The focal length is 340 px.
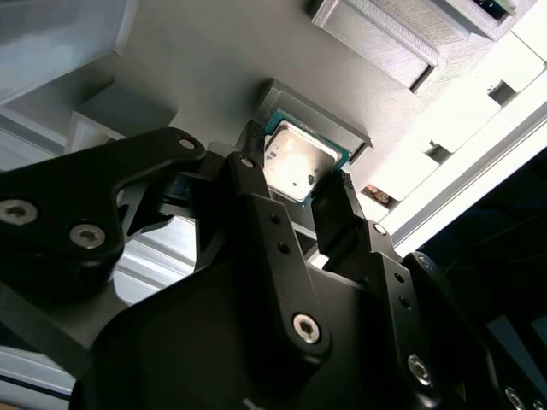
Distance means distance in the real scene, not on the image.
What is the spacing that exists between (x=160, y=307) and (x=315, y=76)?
5.19 inches

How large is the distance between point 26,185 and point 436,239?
4.596 ft

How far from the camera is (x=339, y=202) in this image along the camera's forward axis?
145 millimetres

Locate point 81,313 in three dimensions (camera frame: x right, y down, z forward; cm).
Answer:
(-3.6, 2.1, 6.3)

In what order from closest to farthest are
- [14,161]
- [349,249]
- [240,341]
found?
[240,341], [349,249], [14,161]

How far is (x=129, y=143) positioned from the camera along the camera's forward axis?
9.6cm

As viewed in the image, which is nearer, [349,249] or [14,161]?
[349,249]

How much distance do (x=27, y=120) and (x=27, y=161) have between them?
31 mm

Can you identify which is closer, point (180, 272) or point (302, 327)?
point (302, 327)

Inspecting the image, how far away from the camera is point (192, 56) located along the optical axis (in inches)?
6.22

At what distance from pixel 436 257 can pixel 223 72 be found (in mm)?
1393

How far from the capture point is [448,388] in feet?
0.248

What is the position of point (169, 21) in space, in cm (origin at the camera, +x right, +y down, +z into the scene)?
(-4.6, -8.1, 15.0)

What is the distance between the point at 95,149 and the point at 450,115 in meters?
0.166

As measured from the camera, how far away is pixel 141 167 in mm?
90

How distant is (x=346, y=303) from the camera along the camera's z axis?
8.6cm

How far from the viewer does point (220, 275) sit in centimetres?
7.6

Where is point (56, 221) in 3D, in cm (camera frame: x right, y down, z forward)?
(-4.2, 0.4, 6.5)

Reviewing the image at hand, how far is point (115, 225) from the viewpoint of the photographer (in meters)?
0.070

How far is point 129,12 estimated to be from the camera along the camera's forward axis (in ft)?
0.482

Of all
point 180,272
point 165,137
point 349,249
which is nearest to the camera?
point 165,137

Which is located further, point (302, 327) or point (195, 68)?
point (195, 68)

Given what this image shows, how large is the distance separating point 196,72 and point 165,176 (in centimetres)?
8.2
